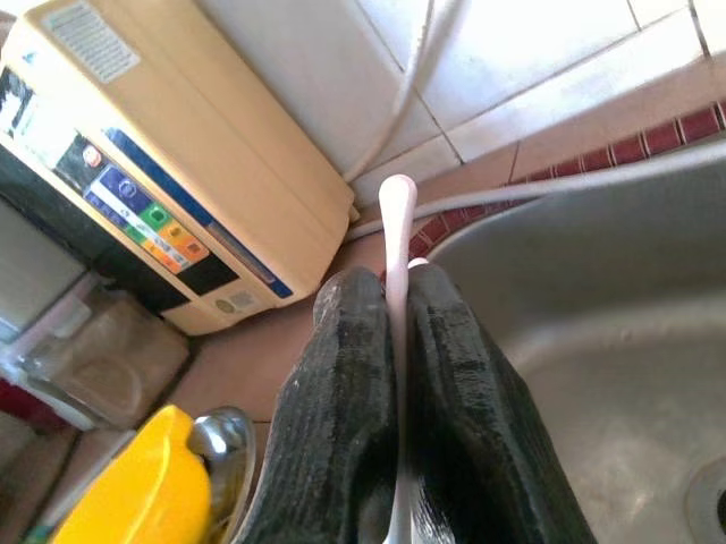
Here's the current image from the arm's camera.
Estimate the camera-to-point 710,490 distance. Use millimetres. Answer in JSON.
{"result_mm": 270}
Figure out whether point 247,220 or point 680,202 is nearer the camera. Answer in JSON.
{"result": "point 680,202"}
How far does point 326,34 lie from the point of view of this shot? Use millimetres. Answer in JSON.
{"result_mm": 388}
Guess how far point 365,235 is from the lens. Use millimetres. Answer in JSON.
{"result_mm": 447}
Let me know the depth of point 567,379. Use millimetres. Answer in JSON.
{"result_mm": 373}
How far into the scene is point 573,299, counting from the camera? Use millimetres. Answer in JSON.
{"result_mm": 364}
